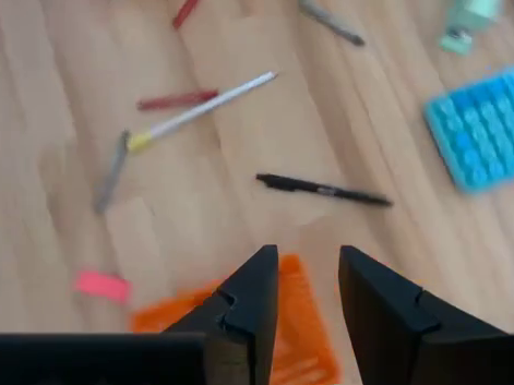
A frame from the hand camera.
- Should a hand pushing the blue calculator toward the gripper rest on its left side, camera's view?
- no
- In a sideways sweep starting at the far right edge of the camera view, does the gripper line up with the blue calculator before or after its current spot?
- before
